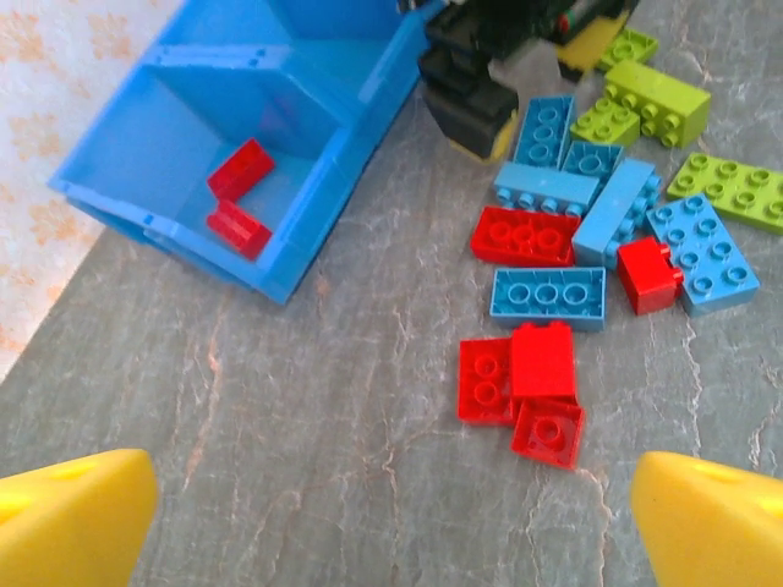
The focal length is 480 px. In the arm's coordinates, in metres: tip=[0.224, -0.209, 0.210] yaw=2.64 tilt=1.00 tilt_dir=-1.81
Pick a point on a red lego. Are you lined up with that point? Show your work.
Red lego: at (651, 280)
Where the gripper would land if it went straight down: (541, 524)
Gap right in the picture: about 0.079 m
Gap up in the picture: about 0.114 m
Picture right, in the arm's axes = (cos(yaw), sin(yaw)) = (cos(2.64), sin(2.64)) = (-0.877, 0.481)
Picture up, in the arm's axes = (-sin(yaw), cos(yaw)) = (-0.481, -0.877)
Move = gap right * picture right + gap up * picture up = 0.079 * (-0.877, 0.481) + 0.114 * (-0.481, -0.877) = (-0.124, -0.062) m
New position = tip + move = (0.224, -0.209) + (-0.124, -0.062) = (0.100, -0.271) m
Length of the move = sqrt((-0.124)^2 + (-0.062)^2) = 0.139 m
Lined up (within 0.02 m)? 0.139 >= 0.02, so no
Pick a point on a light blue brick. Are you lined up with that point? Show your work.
Light blue brick: at (722, 281)
Where the gripper would land if it went straight down: (541, 524)
Gap right in the picture: about 0.112 m
Gap up in the picture: about 0.112 m
Picture right, in the arm's axes = (cos(yaw), sin(yaw)) = (cos(2.64), sin(2.64)) = (-0.877, 0.481)
Picture up, in the arm's axes = (-sin(yaw), cos(yaw)) = (-0.481, -0.877)
Move = gap right * picture right + gap up * picture up = 0.112 * (-0.877, 0.481) + 0.112 * (-0.481, -0.877) = (-0.152, -0.044) m
New position = tip + move = (0.224, -0.209) + (-0.152, -0.044) = (0.072, -0.253) m
Length of the move = sqrt((-0.152)^2 + (-0.044)^2) = 0.158 m
Lined up (within 0.02 m)? 0.158 >= 0.02, so no
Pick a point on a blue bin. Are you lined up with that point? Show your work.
Blue bin: at (311, 78)
Where the gripper would land if it went straight down: (541, 524)
Gap right in the picture: about -0.104 m
Gap up in the picture: about 0.292 m
Picture right, in the arm's axes = (cos(yaw), sin(yaw)) = (cos(2.64), sin(2.64)) = (-0.877, 0.481)
Picture up, in the arm's axes = (-sin(yaw), cos(yaw)) = (-0.481, -0.877)
Move = gap right * picture right + gap up * picture up = -0.104 * (-0.877, 0.481) + 0.292 * (-0.481, -0.877) = (-0.049, -0.306) m
New position = tip + move = (0.224, -0.209) + (-0.049, -0.306) = (0.175, -0.515) m
Length of the move = sqrt((-0.049)^2 + (-0.306)^2) = 0.310 m
Lined up (within 0.02 m)? 0.310 >= 0.02, so no
